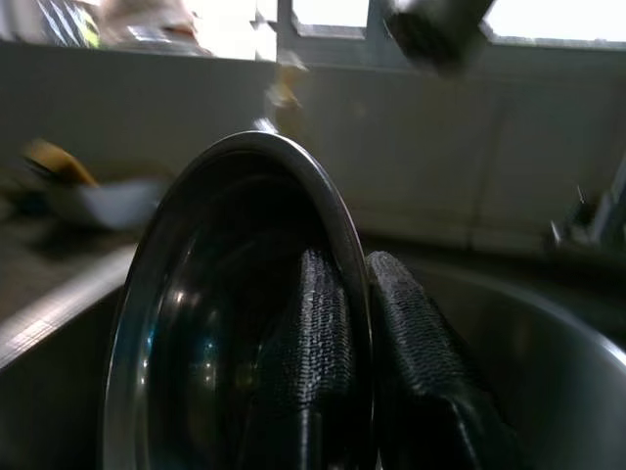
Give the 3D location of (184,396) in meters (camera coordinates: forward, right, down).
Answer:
(0.178, -0.058, 0.074)

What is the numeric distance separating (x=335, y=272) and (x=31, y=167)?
1.483ft

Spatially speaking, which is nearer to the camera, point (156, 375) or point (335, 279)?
point (335, 279)

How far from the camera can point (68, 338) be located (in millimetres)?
305

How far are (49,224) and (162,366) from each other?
1.181 ft

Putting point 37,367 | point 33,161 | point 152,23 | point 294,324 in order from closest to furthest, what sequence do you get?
1. point 294,324
2. point 37,367
3. point 33,161
4. point 152,23

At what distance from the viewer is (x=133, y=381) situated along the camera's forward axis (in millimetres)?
177

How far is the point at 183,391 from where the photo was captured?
0.18 m

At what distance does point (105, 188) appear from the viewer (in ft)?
1.35

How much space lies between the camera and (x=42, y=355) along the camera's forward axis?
283 mm

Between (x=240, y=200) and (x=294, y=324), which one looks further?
(x=240, y=200)

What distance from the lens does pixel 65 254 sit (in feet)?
1.28

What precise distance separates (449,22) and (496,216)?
0.32 meters

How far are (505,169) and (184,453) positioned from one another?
404mm

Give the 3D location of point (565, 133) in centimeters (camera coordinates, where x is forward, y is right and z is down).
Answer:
(40.4, 25.8, -9.9)

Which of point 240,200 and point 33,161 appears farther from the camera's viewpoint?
point 33,161

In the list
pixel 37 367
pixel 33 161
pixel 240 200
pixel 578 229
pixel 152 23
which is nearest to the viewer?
pixel 240 200

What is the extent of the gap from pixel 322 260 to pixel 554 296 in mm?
387

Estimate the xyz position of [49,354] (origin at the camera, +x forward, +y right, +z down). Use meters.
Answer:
(0.288, -0.193, 0.091)

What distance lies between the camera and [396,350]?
0.209 feet

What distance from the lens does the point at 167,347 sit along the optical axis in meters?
0.18

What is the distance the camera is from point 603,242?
0.33m

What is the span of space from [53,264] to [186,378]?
26.9 centimetres
